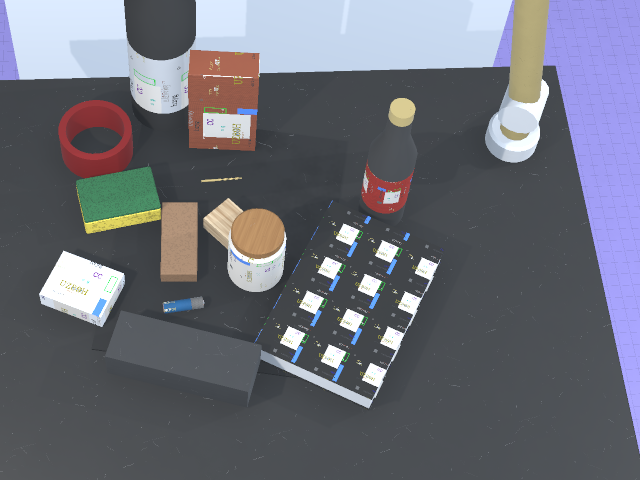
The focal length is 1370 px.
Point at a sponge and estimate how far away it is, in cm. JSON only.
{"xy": [118, 199], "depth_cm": 174.8}
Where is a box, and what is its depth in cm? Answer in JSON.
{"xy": [223, 99], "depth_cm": 174.0}
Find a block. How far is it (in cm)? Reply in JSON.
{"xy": [183, 358], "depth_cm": 162.9}
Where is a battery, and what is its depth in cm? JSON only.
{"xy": [183, 305], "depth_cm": 170.2}
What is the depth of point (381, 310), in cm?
169.7
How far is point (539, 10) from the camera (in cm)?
162.6
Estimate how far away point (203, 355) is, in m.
1.633
